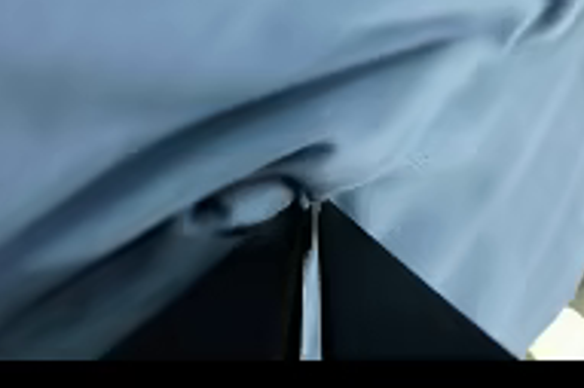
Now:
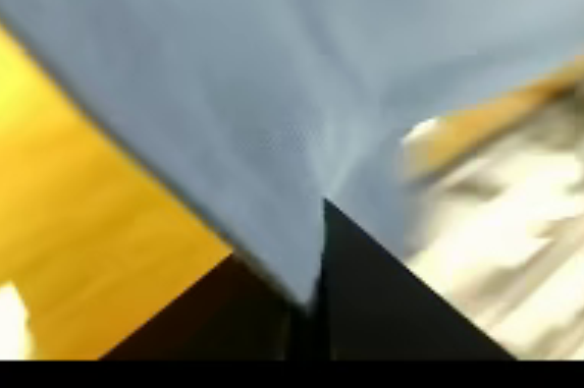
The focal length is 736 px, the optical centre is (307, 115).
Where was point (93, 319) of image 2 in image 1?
out of view
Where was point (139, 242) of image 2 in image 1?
out of view
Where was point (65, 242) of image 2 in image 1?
out of view
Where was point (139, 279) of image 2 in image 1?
out of view
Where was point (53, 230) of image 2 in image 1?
out of view
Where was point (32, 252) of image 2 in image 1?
out of view
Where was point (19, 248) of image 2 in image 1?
out of view
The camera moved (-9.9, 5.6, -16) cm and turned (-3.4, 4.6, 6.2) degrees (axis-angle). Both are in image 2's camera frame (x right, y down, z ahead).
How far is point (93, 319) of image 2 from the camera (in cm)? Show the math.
Match in image 1: out of view, so can't triangulate
Depth ≈ 25.3 cm
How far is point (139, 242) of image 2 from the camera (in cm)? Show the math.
Match in image 1: out of view, so can't triangulate
Depth ≈ 25.4 cm
